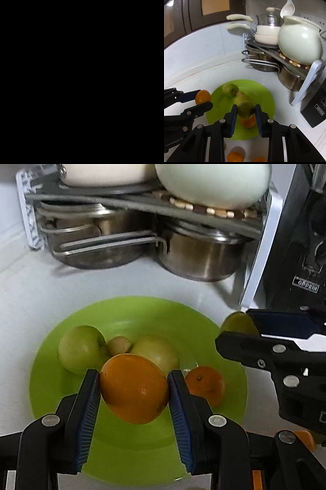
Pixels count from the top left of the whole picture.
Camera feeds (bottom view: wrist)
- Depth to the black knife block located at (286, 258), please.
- 27.6 centimetres.
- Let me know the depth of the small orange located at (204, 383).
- 20.2 centimetres.
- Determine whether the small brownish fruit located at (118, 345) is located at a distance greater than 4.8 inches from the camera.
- Yes.
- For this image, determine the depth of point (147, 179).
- 30.2 centimetres.
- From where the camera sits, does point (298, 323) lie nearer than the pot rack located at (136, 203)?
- Yes.
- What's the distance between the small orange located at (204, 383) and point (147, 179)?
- 28.8 centimetres.
